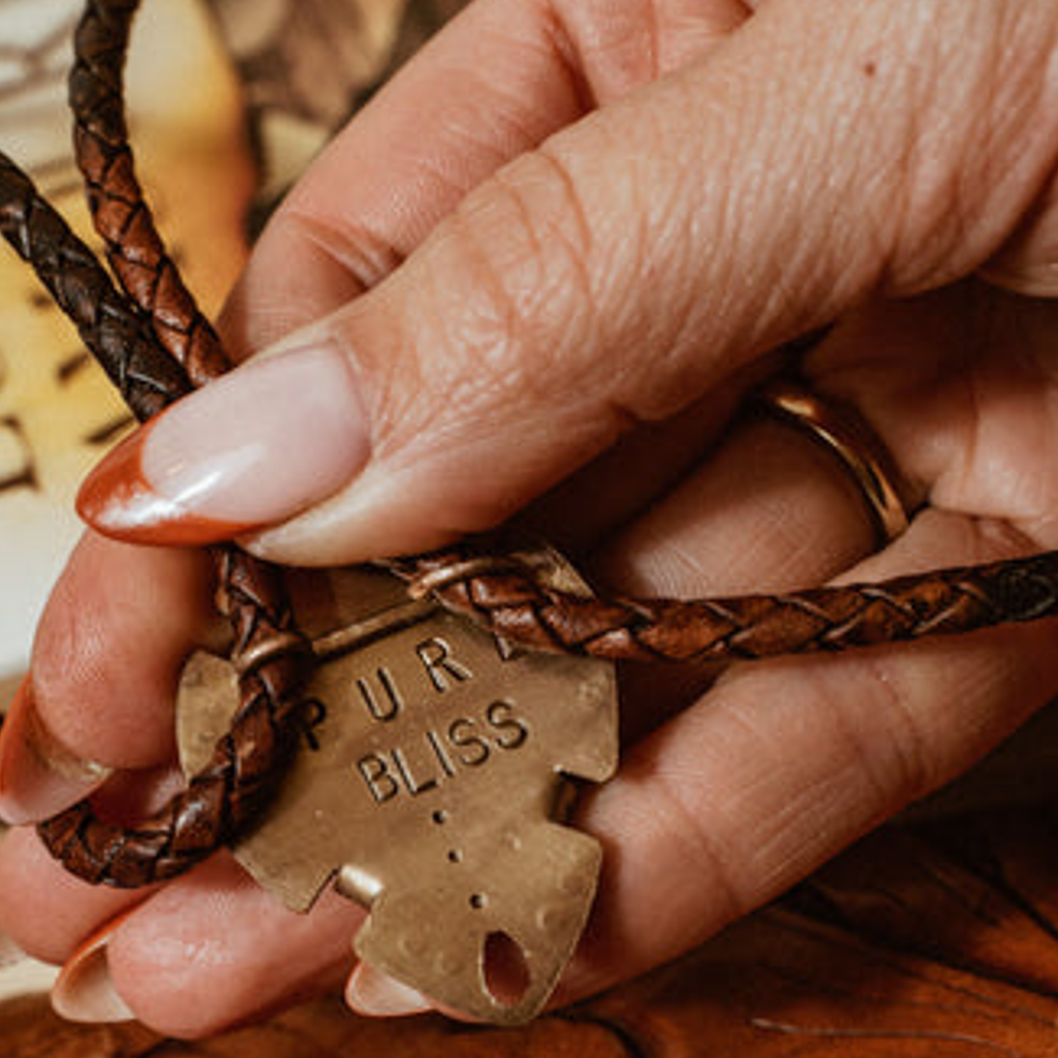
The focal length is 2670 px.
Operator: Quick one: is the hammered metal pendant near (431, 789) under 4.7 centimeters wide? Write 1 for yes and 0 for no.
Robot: 1
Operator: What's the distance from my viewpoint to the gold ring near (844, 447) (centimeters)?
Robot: 22 centimeters.
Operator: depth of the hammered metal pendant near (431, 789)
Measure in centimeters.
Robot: 20 centimeters.
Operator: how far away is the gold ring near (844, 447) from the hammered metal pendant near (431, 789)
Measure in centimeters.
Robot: 5 centimeters.
